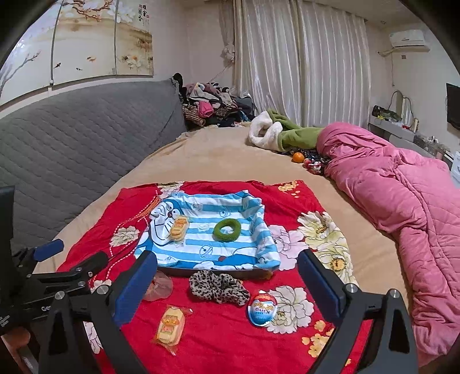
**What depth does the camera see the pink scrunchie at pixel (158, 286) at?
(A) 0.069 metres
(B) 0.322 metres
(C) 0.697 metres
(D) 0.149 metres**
(B)

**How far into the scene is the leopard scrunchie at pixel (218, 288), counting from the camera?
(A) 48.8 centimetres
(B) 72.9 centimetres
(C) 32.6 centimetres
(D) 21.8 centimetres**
(C)

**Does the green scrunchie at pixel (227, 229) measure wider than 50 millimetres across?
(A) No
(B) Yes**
(B)

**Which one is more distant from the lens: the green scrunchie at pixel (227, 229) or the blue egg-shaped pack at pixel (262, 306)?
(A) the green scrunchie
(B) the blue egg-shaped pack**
(A)

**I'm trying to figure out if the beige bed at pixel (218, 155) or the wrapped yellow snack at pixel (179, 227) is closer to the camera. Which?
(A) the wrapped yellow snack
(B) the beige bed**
(A)

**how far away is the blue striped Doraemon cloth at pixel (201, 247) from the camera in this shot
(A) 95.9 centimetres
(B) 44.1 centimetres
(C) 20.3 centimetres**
(B)

